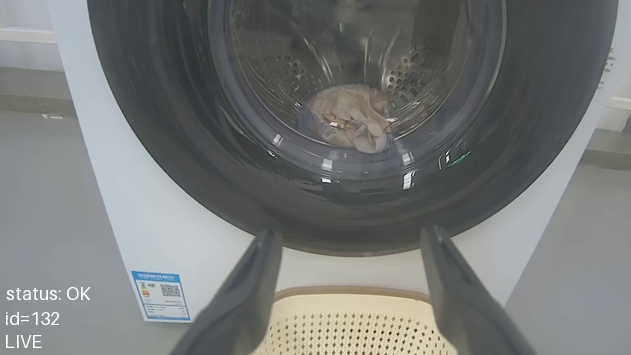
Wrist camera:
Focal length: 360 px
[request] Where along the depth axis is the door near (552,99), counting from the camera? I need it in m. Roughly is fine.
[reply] 0.35
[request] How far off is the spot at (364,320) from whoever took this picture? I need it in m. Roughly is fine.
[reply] 0.55
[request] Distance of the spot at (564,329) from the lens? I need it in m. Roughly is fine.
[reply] 0.68
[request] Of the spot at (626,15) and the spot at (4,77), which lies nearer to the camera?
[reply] spot at (626,15)
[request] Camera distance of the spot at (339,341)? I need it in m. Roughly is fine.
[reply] 0.57
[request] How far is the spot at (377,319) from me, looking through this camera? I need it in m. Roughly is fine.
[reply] 0.54
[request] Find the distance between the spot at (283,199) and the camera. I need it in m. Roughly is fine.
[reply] 0.46
